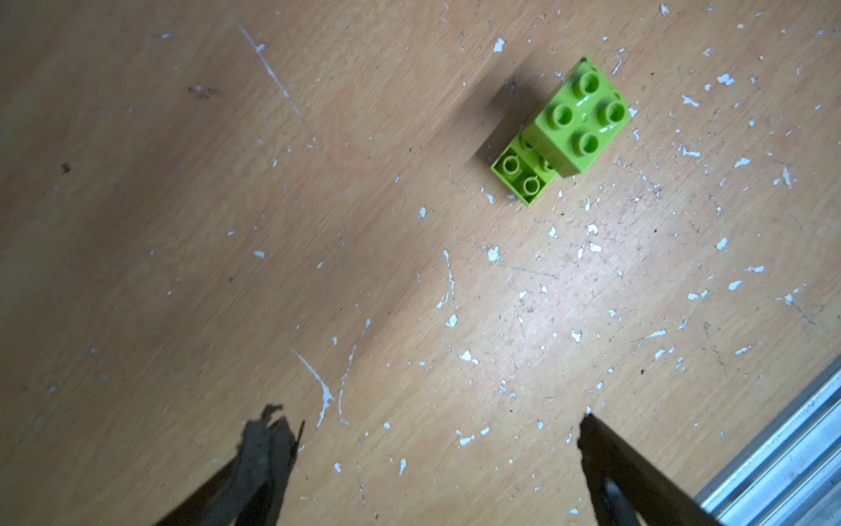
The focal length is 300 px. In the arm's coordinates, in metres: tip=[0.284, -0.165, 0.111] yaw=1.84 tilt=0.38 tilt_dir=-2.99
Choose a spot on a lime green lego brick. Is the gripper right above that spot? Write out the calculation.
Lime green lego brick: pixel (521, 168)
Spot straight below the gripper: (423, 331)
Offset right in the picture: about 0.058 m
Offset up in the picture: about 0.097 m
Picture right, in the arm's axes = (cos(yaw), sin(yaw)) = (cos(1.84), sin(1.84)) = (-0.266, 0.964)
Picture up, in the arm's axes = (-sin(yaw), cos(yaw)) = (-0.964, -0.266)
Move = offset right * picture right + offset up * picture up = 0.058 * (-0.266, 0.964) + 0.097 * (-0.964, -0.266) = (-0.109, 0.030) m
Target = tip + move = (0.284, -0.165) + (-0.109, 0.030) = (0.175, -0.135) m
Distance to move = sqrt((-0.109)^2 + 0.030^2) = 0.113 m
Lined up (within 0.02 m)? 0.113 >= 0.02, so no
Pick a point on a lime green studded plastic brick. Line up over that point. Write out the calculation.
Lime green studded plastic brick: pixel (585, 115)
Spot straight below the gripper: (423, 331)
Offset right in the picture: about 0.069 m
Offset up in the picture: about 0.108 m
Picture right, in the arm's axes = (cos(yaw), sin(yaw)) = (cos(1.84), sin(1.84)) = (-0.266, 0.964)
Picture up, in the arm's axes = (-sin(yaw), cos(yaw)) = (-0.964, -0.266)
Move = offset right * picture right + offset up * picture up = 0.069 * (-0.266, 0.964) + 0.108 * (-0.964, -0.266) = (-0.122, 0.038) m
Target = tip + move = (0.284, -0.165) + (-0.122, 0.038) = (0.162, -0.127) m
Distance to move = sqrt((-0.122)^2 + 0.038^2) = 0.128 m
Already lined up (within 0.02 m)? 0.128 >= 0.02, so no
